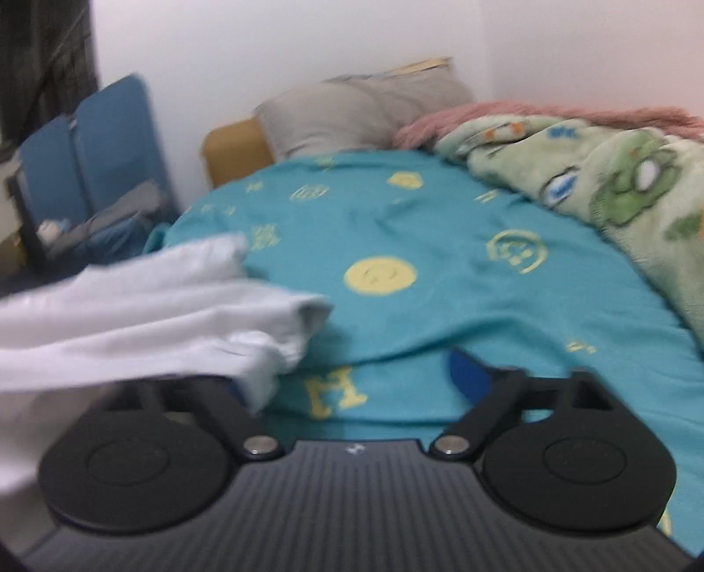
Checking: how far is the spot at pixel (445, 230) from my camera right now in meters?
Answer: 0.429 m
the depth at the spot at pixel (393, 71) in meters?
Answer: 0.942 m
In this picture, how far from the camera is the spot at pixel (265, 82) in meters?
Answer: 0.988 m
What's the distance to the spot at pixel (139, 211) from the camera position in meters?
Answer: 0.819 m
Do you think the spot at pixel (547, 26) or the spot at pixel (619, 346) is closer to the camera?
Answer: The spot at pixel (619, 346)
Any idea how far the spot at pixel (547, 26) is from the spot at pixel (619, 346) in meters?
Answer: 0.980 m
